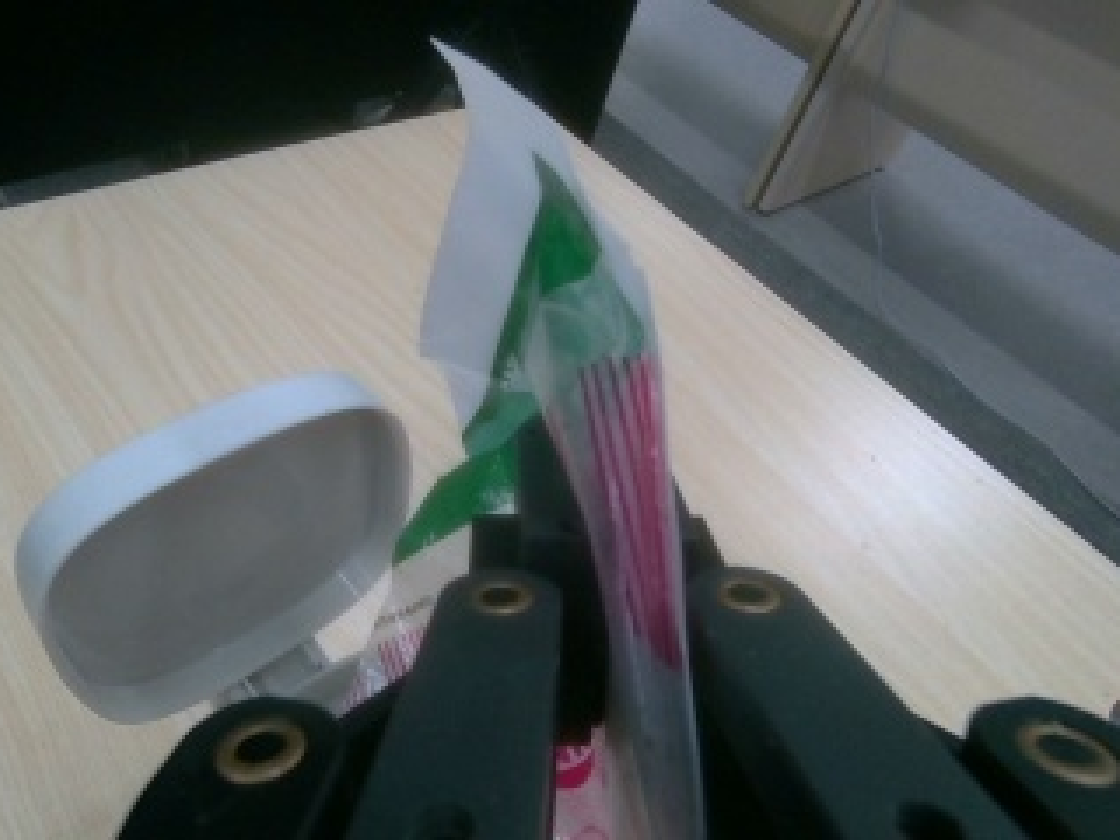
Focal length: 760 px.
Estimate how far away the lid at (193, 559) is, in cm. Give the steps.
True size ≈ 7.2 cm
Edges: (40, 636), (407, 453)
Size in the image = sqrt((407 - 40)^2 + (636 - 453)^2) = 410 px
Depth = focal length * true size / size in the image = 760 * 7.2 / 410 = 13.3 cm
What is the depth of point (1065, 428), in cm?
144.3
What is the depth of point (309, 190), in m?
0.461
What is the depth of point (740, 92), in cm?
207.5
